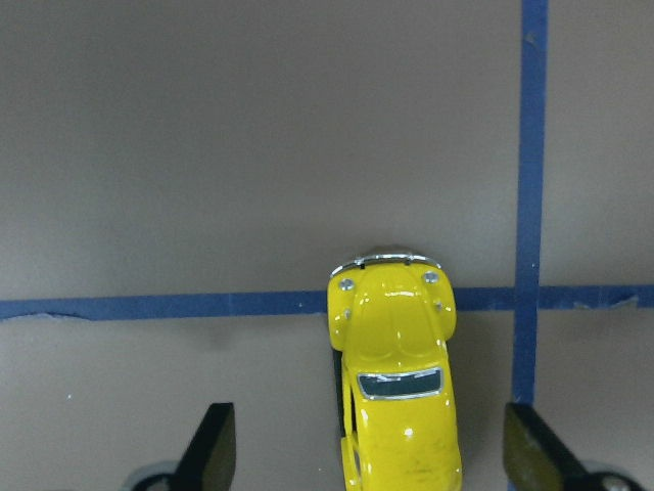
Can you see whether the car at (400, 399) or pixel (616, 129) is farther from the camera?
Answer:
Pixel (616, 129)
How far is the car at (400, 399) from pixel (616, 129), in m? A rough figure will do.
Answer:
About 0.13 metres
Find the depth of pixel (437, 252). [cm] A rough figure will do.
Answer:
About 19 centimetres
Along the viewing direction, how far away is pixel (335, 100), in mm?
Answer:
About 181 millimetres
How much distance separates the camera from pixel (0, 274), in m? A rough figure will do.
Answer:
About 0.19 metres
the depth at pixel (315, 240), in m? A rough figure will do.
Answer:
About 0.19 metres
